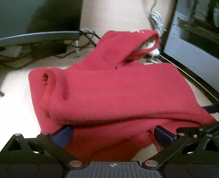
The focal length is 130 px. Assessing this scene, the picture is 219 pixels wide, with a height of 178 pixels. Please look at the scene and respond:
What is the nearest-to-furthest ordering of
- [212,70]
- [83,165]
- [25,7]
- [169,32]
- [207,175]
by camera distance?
[207,175] < [83,165] < [25,7] < [212,70] < [169,32]

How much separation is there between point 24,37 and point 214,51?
1.637 feet

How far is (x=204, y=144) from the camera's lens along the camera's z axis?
0.208ft

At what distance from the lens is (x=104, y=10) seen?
37.1 cm

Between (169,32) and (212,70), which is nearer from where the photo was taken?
(212,70)

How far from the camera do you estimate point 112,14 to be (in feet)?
1.27

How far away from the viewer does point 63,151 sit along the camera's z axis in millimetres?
69

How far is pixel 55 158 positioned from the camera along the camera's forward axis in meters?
0.06

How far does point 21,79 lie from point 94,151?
0.23 metres

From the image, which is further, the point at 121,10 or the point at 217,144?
the point at 121,10

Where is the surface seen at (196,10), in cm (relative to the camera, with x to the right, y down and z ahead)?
(30.7, -28.7, 31.4)

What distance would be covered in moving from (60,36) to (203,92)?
443 millimetres

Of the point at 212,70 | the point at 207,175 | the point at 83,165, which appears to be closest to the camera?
the point at 207,175

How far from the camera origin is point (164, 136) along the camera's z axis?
0.339ft

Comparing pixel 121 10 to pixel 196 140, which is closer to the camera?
pixel 196 140

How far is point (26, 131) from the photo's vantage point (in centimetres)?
14.6

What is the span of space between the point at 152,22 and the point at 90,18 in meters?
0.26

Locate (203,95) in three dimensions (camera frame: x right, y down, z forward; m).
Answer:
(0.300, 0.020, 0.330)

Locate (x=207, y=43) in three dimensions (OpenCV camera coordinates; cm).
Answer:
(32.1, -15.3, 31.0)

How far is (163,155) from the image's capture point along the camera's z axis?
63 mm

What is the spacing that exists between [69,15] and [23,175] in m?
0.24

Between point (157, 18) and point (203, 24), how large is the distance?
19.2 centimetres

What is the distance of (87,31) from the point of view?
39.0 centimetres
